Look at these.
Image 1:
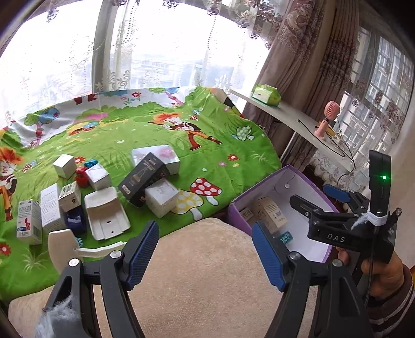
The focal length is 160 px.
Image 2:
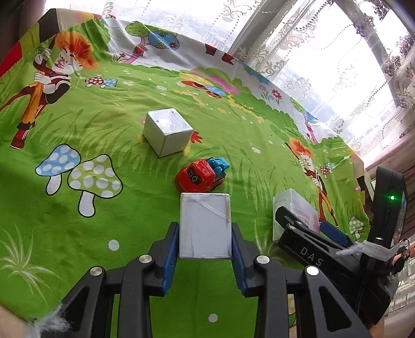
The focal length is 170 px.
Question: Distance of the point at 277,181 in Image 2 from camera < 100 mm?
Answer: No

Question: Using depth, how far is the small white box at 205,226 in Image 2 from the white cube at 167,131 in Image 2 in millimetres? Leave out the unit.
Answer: 107

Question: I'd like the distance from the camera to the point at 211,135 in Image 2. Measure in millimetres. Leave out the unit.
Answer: 259

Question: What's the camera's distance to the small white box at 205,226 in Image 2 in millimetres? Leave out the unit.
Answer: 104

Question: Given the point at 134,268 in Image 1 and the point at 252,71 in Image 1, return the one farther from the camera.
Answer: point at 252,71 in Image 1

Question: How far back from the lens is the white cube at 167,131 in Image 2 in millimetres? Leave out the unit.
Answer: 169

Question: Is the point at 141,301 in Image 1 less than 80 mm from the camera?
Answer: No

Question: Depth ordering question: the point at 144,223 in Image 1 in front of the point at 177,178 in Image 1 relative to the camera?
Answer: Yes

